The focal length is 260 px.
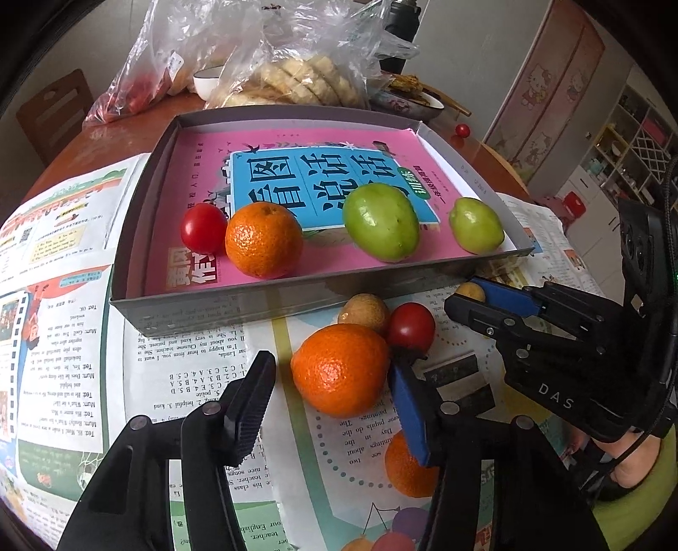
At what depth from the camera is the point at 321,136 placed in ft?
0.817

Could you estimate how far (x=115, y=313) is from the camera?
119 millimetres

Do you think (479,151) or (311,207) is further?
(479,151)

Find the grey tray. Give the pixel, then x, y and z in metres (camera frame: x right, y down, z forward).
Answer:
(135, 237), at (-0.116, -0.031, 0.119)

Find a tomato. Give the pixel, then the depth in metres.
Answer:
(203, 228), 0.126 metres

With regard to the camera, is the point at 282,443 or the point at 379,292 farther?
the point at 379,292

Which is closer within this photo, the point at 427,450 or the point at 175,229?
the point at 427,450

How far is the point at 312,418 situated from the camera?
0.117 meters

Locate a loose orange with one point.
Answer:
(340, 368)

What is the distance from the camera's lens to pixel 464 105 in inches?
41.86

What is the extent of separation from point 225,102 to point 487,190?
0.300 meters

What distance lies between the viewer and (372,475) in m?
0.105

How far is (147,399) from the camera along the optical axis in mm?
101

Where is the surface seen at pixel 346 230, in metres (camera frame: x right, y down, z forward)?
(0.009, -0.041, 0.178)

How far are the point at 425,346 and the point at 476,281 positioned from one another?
3.17 inches

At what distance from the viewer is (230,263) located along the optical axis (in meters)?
0.144

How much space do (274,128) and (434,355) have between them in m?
0.269

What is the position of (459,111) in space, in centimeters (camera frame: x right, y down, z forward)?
(62.0, -87.6, 95.5)

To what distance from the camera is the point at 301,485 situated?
9.7 cm

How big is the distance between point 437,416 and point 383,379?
0.114 ft
